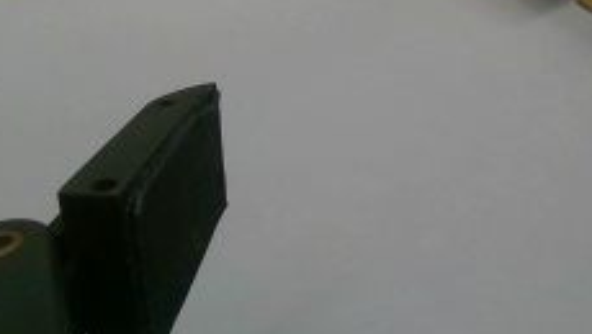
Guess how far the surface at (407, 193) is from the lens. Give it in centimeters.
About 27.4 cm from the camera.
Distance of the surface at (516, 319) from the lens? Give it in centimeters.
About 22.9 cm.
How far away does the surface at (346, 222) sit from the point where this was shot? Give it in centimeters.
Roughly 25.8 cm from the viewpoint.
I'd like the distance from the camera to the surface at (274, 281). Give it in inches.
The camera is 9.1 in from the surface at (274, 281).
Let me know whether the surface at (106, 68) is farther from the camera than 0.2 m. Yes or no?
yes
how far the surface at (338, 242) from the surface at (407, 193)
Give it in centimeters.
It's about 4.8 cm.
